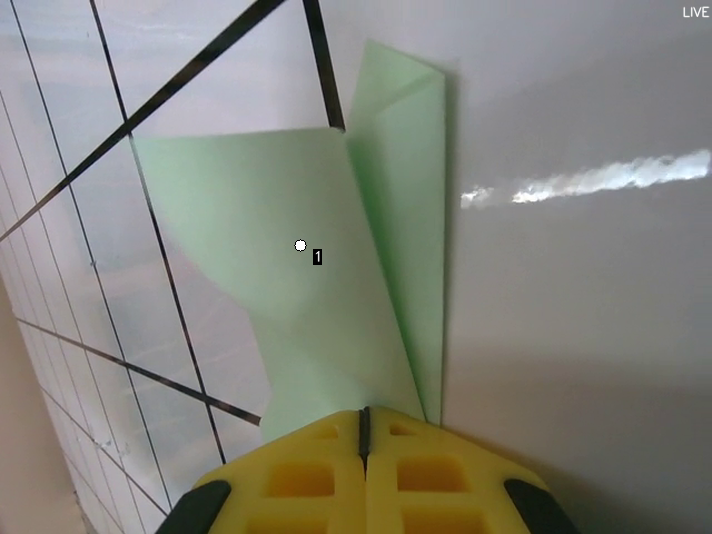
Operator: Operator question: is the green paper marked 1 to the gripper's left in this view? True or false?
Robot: True.
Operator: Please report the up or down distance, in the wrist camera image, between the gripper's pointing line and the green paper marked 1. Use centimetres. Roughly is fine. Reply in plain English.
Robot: 4 cm up relative to the gripper axis.
